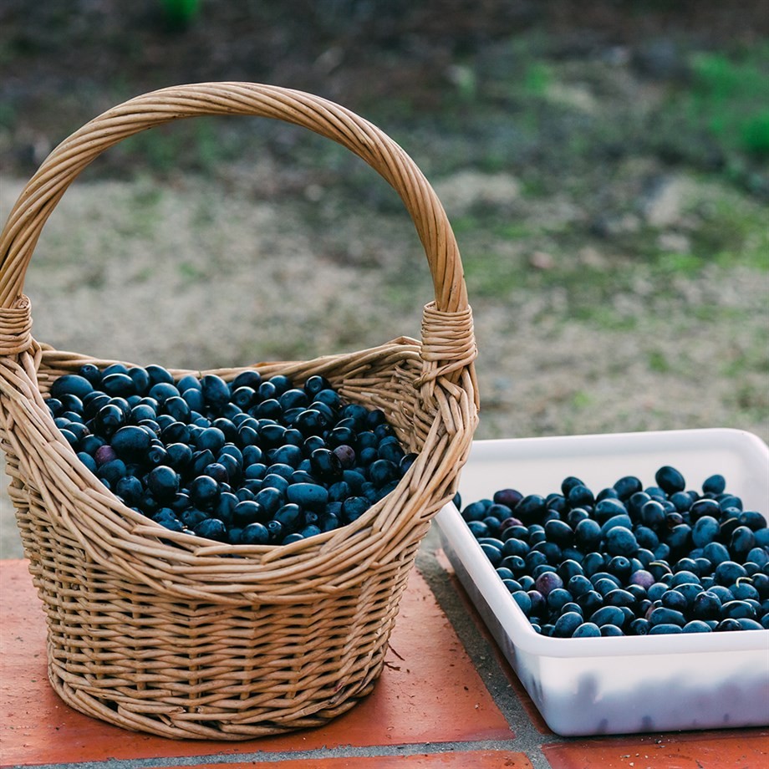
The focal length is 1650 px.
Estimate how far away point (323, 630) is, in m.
1.05
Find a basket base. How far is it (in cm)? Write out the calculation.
Pixel: (209, 726)
Edge pixels: (66, 704), (372, 689)
Size in pixels = sqrt((372 - 66)^2 + (704 - 689)^2) = 306 px
Real size: about 20.0 cm
Depth = focal length * real size / size in pixels = 1650 * 20.0 / 306 = 107.8 cm
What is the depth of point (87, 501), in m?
1.01
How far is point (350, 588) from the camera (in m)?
1.03
